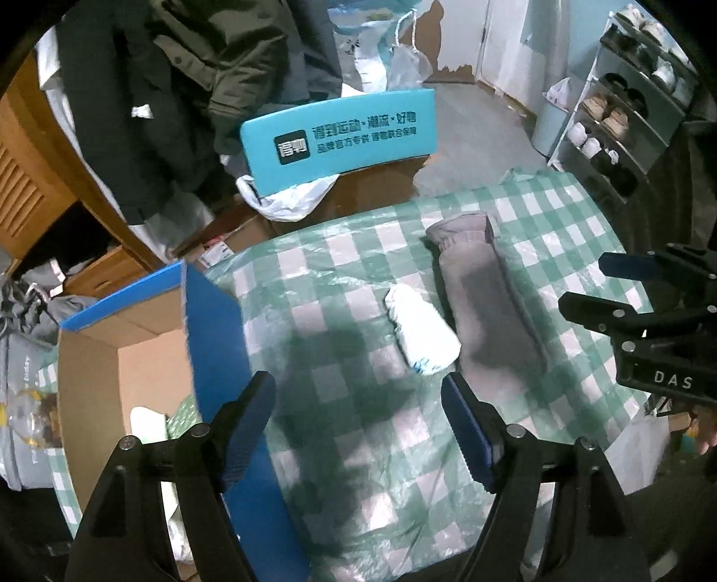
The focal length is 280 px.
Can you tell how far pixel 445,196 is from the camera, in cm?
32.9 cm
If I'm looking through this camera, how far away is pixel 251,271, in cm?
29.5 cm
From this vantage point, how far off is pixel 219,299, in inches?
9.1 in
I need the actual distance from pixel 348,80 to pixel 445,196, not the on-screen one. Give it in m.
0.273 m
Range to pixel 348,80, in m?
0.354 m
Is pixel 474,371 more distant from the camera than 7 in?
yes
